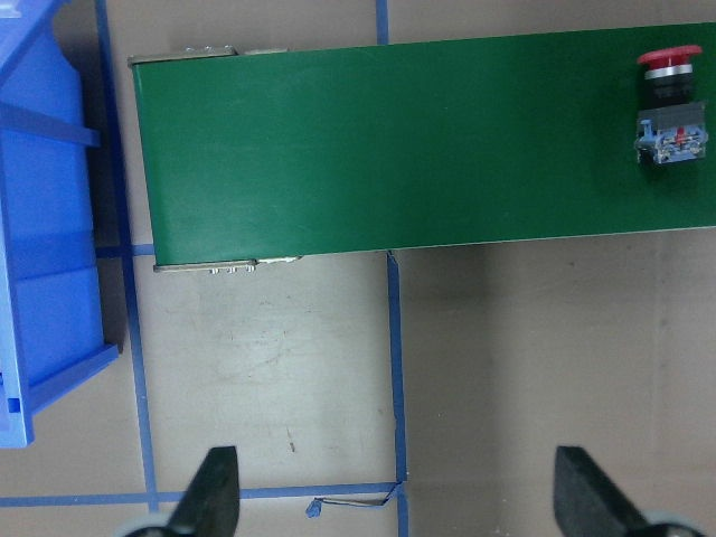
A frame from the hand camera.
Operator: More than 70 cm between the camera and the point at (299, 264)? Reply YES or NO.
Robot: NO
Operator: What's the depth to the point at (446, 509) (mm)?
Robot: Approximately 497 mm.
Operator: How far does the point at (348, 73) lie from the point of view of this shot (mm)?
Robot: It's about 381 mm away.
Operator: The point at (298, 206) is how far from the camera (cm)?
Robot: Maybe 39.3 cm.
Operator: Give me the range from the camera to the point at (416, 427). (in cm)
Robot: It's 48.7 cm away.
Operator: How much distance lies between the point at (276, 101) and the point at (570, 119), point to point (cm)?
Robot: My estimate is 21.8 cm.
